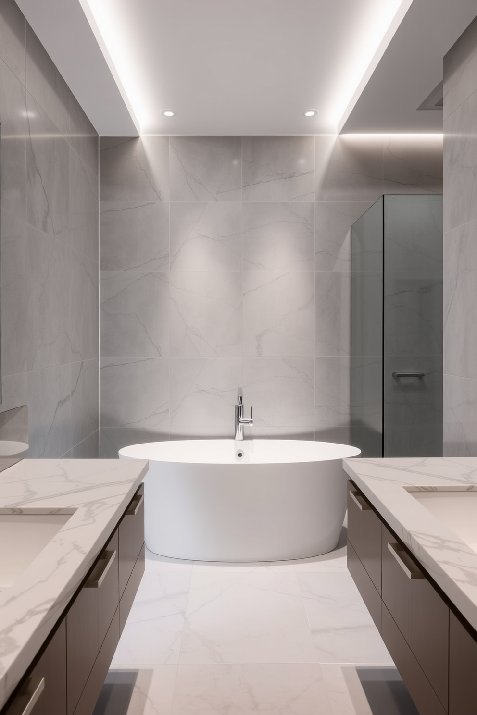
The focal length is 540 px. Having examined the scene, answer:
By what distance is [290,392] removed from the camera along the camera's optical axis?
3.88m

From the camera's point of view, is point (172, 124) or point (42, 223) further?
point (172, 124)

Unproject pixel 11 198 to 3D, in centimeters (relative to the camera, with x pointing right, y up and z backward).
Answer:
(-90, 63, -215)

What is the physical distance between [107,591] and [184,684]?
901 mm

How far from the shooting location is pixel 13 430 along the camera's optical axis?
2.09 meters

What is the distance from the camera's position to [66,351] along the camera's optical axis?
119 inches

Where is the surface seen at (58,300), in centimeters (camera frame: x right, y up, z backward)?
(-95, 30, -286)

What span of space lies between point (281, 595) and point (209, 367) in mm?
1712

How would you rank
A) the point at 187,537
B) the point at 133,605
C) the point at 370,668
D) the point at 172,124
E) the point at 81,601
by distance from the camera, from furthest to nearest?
the point at 172,124 → the point at 187,537 → the point at 133,605 → the point at 370,668 → the point at 81,601

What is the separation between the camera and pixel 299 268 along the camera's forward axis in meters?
3.86

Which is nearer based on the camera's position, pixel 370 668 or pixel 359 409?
pixel 370 668

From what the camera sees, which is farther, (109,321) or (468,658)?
(109,321)

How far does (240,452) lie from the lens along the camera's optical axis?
3686mm

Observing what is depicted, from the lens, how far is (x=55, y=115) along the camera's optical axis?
109 inches

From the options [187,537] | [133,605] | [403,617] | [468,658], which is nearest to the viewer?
[468,658]

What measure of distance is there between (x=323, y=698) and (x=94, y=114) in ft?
10.9

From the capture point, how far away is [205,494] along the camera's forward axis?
2928mm

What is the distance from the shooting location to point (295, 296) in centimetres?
387

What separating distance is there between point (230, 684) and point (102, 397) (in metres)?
2.33

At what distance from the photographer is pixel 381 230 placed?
124 inches

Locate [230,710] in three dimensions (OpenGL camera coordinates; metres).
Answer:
(-0.03, -1.17, -1.79)

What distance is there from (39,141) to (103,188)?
1335 mm

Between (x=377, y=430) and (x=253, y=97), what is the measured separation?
2148 mm
